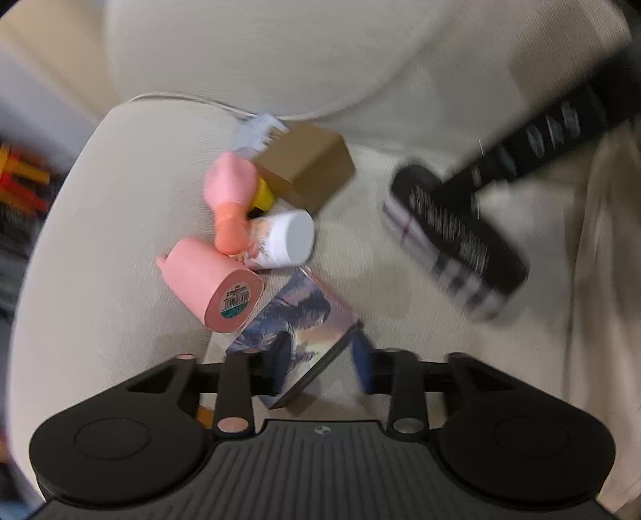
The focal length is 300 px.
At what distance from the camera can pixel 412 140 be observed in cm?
21.5

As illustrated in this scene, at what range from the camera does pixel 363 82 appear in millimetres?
185

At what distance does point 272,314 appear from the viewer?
15.7 centimetres

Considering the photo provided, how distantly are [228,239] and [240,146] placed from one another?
9.8cm

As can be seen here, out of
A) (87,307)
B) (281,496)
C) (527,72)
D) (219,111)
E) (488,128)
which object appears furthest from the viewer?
(219,111)

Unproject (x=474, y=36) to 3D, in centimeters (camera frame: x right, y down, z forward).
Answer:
(9.3, -14.0, 12.2)

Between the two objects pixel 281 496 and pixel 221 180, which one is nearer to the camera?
pixel 281 496

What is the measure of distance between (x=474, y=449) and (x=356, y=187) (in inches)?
8.06

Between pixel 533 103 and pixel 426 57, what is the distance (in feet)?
0.257

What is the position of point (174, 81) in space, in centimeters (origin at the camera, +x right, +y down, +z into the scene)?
(-15.6, -19.9, 24.5)

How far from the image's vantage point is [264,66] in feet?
0.661

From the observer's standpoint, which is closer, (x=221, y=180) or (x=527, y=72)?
(x=527, y=72)

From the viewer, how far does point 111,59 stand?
231 millimetres

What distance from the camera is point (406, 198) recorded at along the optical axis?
153mm

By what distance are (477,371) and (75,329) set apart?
0.300 meters

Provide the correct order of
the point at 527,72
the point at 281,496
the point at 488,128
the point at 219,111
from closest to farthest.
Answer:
the point at 281,496 < the point at 527,72 < the point at 488,128 < the point at 219,111

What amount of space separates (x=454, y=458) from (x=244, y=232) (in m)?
0.185

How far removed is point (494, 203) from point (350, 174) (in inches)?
4.46

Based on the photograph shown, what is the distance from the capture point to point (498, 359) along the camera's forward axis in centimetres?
15.7

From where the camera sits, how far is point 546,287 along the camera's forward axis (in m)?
0.160

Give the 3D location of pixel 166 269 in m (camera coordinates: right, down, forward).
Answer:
(-0.114, 0.001, 0.201)

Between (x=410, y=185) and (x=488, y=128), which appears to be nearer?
(x=410, y=185)

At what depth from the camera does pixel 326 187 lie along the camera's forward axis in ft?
0.701
